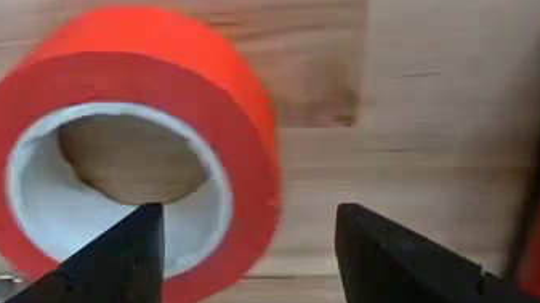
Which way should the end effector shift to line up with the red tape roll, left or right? Left
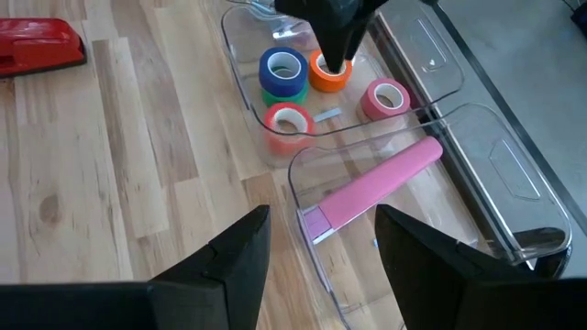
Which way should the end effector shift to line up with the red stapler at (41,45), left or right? Left
